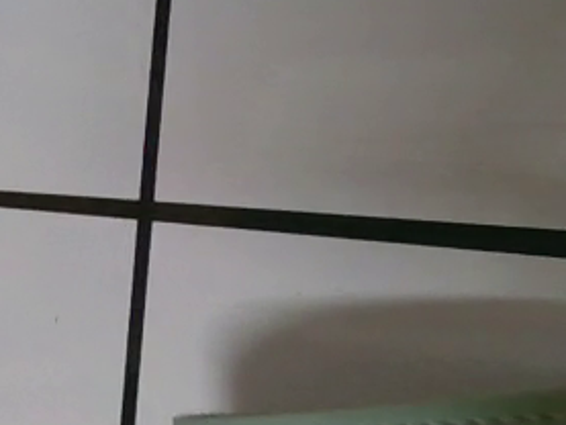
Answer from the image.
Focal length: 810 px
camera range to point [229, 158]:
15.1 centimetres
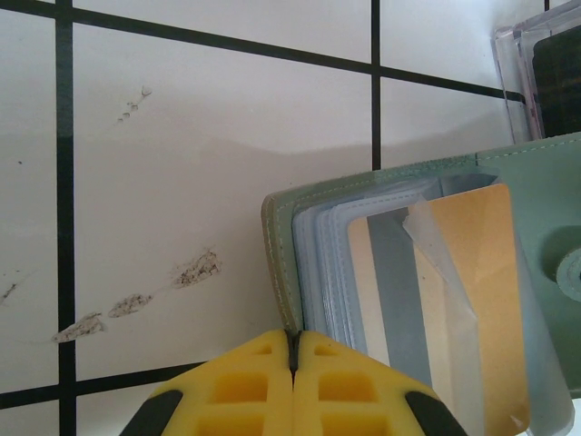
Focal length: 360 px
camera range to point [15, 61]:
9.0 centimetres
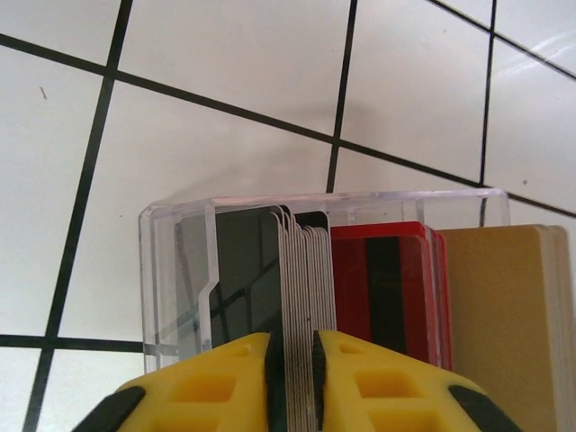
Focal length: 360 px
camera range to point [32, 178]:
12.2 centimetres
